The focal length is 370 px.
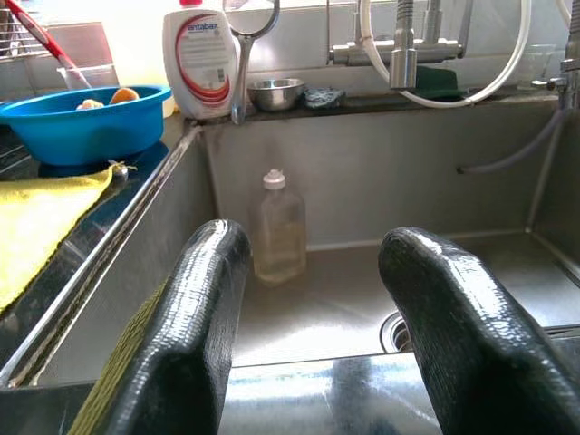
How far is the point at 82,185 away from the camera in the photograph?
29.9 cm

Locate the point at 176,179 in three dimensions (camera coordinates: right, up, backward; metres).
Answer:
(-0.118, 0.035, -0.362)

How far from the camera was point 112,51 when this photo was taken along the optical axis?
1.565 feet

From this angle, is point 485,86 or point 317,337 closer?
point 317,337

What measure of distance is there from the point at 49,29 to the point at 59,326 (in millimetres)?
485

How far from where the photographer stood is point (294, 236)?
52.8 cm

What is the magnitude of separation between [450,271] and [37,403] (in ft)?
0.448

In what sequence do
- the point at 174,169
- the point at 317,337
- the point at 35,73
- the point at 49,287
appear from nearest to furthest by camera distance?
the point at 49,287
the point at 174,169
the point at 317,337
the point at 35,73

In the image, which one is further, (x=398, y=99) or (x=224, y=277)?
(x=398, y=99)

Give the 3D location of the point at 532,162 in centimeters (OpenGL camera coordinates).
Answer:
(37.3, 8.2, -56.2)

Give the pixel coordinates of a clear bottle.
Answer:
[279,229]

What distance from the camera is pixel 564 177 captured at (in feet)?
1.740

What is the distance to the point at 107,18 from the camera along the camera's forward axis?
0.462m

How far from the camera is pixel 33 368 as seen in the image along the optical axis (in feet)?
0.456

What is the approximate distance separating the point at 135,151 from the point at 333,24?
1.043ft

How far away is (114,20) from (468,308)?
0.547 metres

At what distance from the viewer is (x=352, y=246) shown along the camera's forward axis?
61.5 centimetres

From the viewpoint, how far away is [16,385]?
13.1cm
